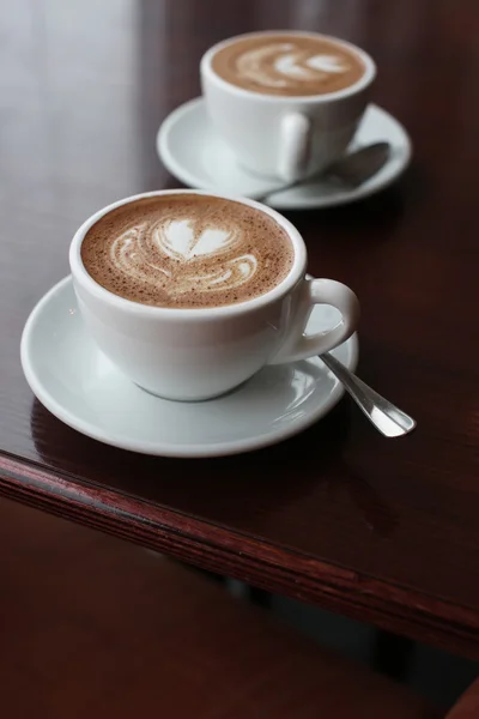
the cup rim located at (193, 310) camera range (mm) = 553
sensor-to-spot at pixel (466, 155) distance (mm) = 822
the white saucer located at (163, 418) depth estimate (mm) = 584
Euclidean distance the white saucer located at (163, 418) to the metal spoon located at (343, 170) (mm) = 253
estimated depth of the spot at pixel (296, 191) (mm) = 764
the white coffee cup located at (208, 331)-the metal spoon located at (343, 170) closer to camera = white coffee cup
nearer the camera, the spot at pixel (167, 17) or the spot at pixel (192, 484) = spot at pixel (192, 484)
